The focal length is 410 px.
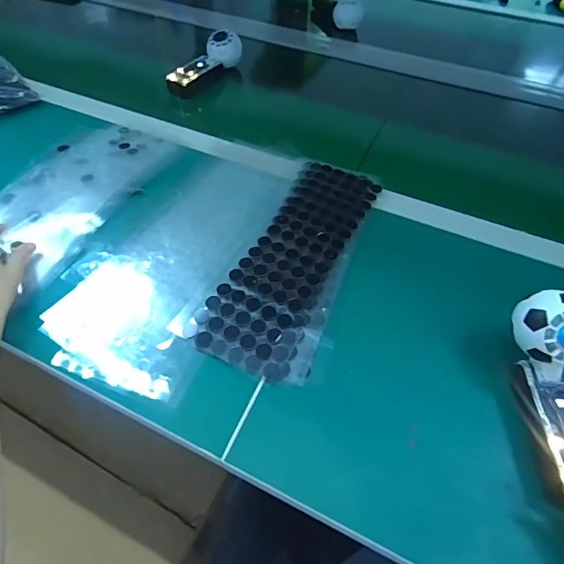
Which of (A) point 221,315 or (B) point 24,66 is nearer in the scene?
(A) point 221,315

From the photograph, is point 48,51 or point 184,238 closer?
point 184,238

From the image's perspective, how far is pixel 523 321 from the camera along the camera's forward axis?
0.361 metres

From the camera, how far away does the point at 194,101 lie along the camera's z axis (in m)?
0.704

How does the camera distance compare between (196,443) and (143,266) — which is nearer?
(196,443)

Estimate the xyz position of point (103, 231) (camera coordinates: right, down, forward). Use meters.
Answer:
(-0.212, -0.060, 0.480)

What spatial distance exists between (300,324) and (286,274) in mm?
63

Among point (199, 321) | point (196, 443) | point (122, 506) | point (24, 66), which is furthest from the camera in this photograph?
point (24, 66)

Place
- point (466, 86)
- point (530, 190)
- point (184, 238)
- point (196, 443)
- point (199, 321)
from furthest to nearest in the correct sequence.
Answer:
point (530, 190) > point (466, 86) > point (184, 238) > point (199, 321) > point (196, 443)

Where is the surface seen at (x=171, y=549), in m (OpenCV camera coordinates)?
(-0.162, 0.387, 0.623)

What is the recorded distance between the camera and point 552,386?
14.18 inches

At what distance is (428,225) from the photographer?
20.03 inches

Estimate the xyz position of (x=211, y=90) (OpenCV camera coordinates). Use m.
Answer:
(-0.132, -0.355, 0.734)

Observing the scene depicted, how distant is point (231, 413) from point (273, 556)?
0.701 m

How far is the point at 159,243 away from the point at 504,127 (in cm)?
110.0

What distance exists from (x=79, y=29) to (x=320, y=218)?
2.765ft

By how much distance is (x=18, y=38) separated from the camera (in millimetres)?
870

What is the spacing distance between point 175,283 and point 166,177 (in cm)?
17.9

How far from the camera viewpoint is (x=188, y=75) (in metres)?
0.672

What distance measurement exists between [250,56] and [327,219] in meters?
1.016

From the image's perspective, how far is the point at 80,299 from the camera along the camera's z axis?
1.410 ft

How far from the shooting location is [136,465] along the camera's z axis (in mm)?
651

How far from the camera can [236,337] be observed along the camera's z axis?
0.403 meters
